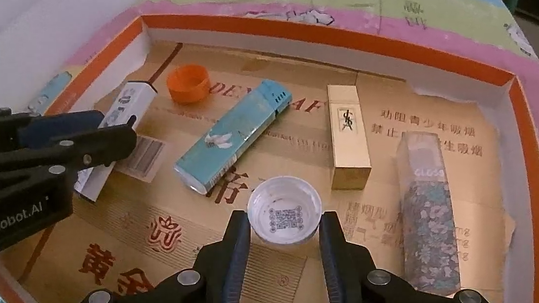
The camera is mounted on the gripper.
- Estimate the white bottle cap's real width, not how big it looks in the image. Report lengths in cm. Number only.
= 3.1
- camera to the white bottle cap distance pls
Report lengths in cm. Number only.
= 12.5
